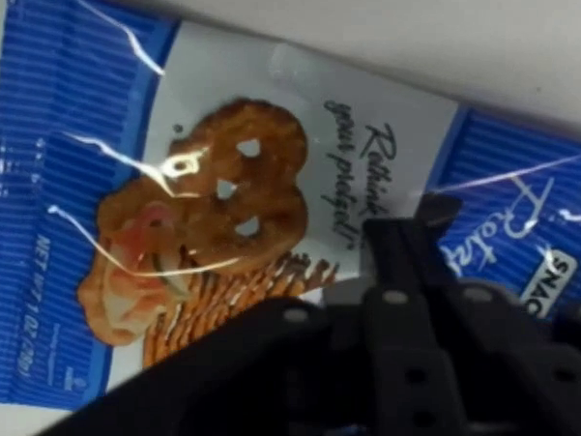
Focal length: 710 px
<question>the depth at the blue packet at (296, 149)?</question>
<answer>Estimated at 7 inches.</answer>
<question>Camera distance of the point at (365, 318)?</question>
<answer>Somewhere near 5 inches.</answer>
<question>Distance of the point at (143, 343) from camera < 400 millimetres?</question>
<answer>Yes</answer>
